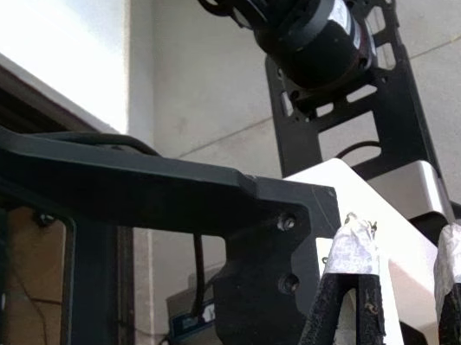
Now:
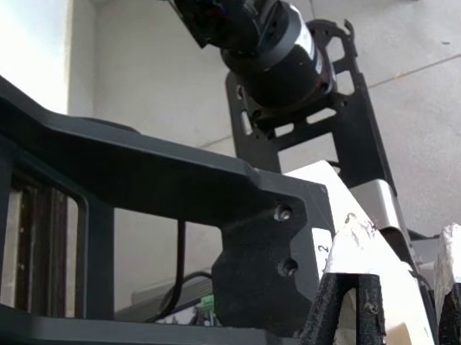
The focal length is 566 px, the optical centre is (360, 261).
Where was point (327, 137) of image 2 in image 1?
[368, 115]
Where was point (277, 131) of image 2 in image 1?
[318, 111]
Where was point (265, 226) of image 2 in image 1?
[268, 236]
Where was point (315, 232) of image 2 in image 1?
[318, 242]
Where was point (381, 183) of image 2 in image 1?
[424, 165]
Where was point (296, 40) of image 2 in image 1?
[330, 15]
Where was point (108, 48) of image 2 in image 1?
[166, 28]
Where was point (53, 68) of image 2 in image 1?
[112, 53]
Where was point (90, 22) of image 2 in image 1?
[148, 3]
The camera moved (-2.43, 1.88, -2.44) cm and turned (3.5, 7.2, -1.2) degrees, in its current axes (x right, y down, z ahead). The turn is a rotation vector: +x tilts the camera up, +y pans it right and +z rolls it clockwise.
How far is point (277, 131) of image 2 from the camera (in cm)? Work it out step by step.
Match in image 1: (318, 111)
Lens distortion: small
Corrected for the turn = (318, 111) rotated by (-3.5, -7.2, 1.2) degrees = (249, 144)
Shift in x = 249 - 277 = -28 px
Pixels from centre = 249 - 360 = -111 px
Depth = (focal length * move right - pixels from centre * move ahead) / shift = (566 * (-2.43) - (-111) * (-2.44)) / (-28) = (-1375.38 - 270.84) / (-28) = -1646.22 / (-28) = 58.8 cm
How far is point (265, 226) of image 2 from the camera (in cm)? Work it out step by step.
Match in image 1: (268, 236)
Lens distortion: small
Corrected for the turn = (268, 236) rotated by (-3.5, -7.2, 1.2) degrees = (193, 268)
Shift in x = 193 - 265 = -72 px
Pixels from centre = 193 - 360 = -167 px
Depth = (focal length * move right - pixels from centre * move ahead) / shift = (566 * (-2.43) - (-167) * (-2.44)) / (-72) = (-1375.38 - 407.48) / (-72) = -1782.86 / (-72) = 24.8 cm
